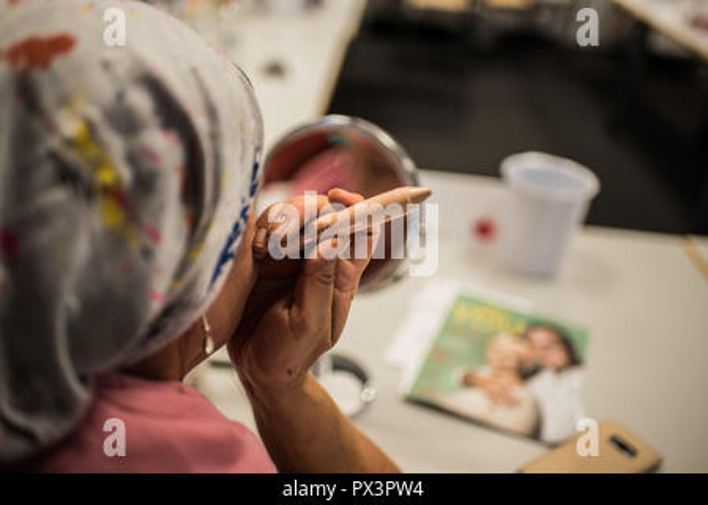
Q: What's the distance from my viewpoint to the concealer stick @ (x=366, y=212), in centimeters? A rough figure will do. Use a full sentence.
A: The distance from the camera to the concealer stick @ (x=366, y=212) is 52 centimeters.
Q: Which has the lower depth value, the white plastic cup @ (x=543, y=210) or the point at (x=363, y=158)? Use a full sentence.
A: Depth-wise, of the white plastic cup @ (x=543, y=210) and the point at (x=363, y=158), the nearer is the point at (x=363, y=158).
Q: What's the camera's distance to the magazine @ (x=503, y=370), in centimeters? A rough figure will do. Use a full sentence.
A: The depth of the magazine @ (x=503, y=370) is 78 centimeters.
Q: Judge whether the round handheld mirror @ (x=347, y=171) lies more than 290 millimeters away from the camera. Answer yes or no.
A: Yes
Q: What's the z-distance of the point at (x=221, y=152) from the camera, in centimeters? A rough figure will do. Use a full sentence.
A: The camera is separated from the point at (x=221, y=152) by 45 centimeters.
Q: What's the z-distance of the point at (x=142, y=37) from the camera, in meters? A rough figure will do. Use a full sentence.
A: Seen from the camera, the point at (x=142, y=37) lies at a depth of 0.44 meters.
